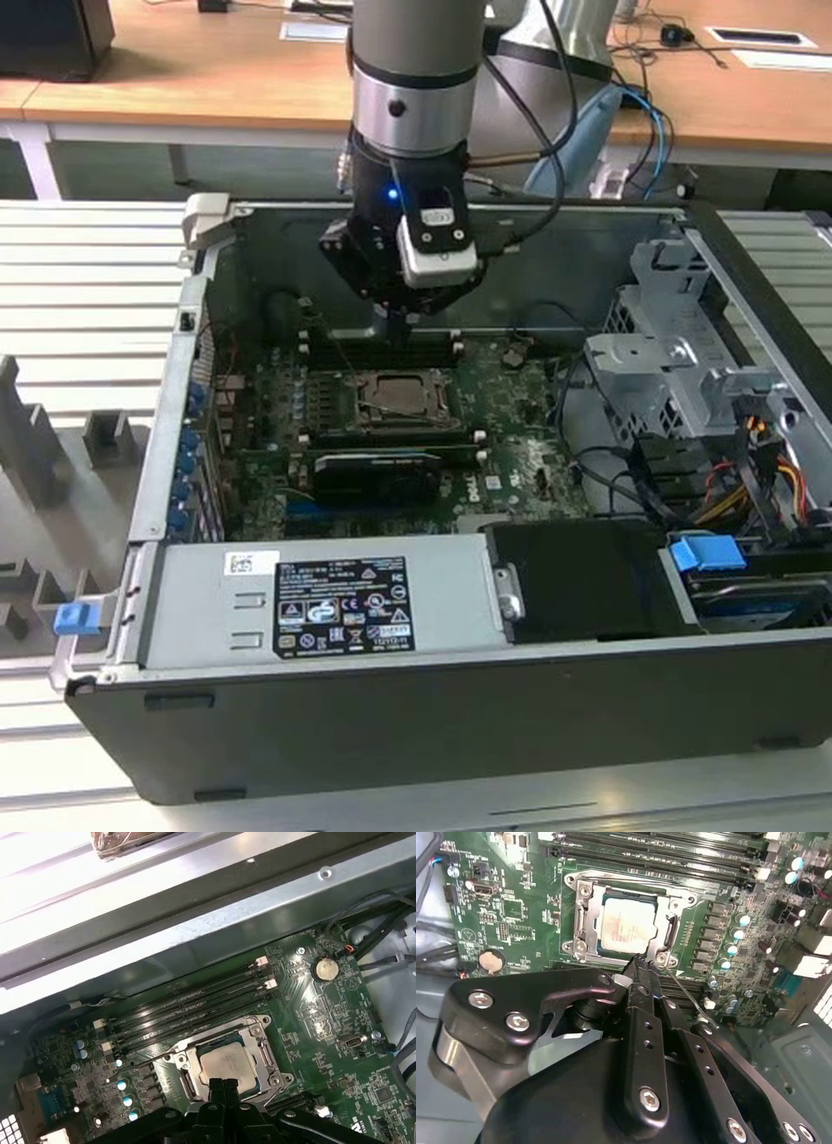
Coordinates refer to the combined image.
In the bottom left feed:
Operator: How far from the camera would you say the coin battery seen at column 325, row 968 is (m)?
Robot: Around 0.226 metres.
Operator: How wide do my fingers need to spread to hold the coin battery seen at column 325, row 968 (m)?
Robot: Maybe 0.024 metres.
